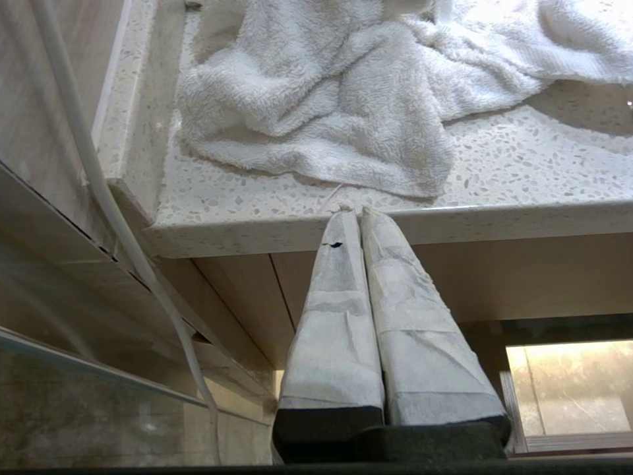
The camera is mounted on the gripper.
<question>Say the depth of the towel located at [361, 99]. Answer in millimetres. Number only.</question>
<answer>219</answer>
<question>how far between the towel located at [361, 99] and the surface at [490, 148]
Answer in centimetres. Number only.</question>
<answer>7.6</answer>
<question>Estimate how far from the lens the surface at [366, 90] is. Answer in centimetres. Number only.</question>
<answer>21.8</answer>
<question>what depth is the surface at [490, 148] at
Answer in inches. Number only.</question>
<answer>9.0</answer>
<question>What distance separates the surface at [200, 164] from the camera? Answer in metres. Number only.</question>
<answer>0.225</answer>
